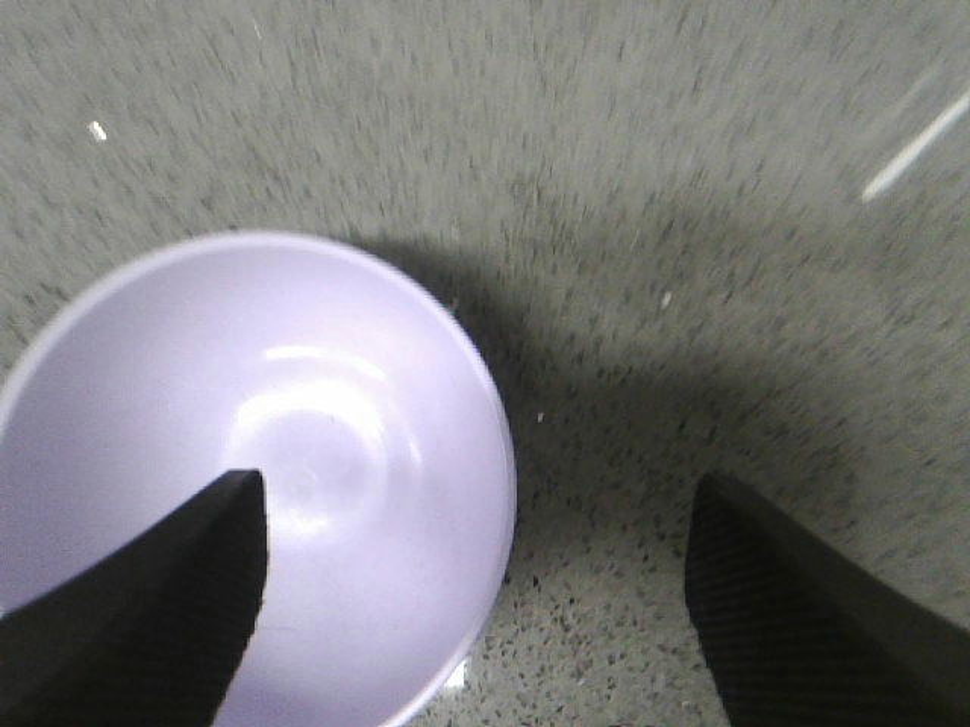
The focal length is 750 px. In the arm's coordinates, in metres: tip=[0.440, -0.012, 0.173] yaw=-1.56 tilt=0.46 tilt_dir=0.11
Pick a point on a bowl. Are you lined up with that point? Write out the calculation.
Bowl: pixel (281, 355)
Where the gripper would land: (492, 482)
Offset right in the image ≈ -0.067 m
Offset up in the image ≈ 0.033 m
Image right, in the arm's axes = (cos(yaw), sin(yaw)) = (cos(-1.56), sin(-1.56)) = (0.011, -1.000)
Image up, in the arm's axes = (-sin(yaw), cos(yaw)) = (1.000, 0.011)
Move = offset right × image right + offset up × image up = -0.067 × (0.011, -1.000) + 0.033 × (1.000, 0.011) = (0.032, 0.067) m
New position = tip + move = (0.440, -0.012) + (0.032, 0.067) = (0.472, 0.055) m
Distance to move = √(0.032² + 0.067²) = 0.074 m
Lined up (within 0.02 m)? 0.074 ≥ 0.02, so no
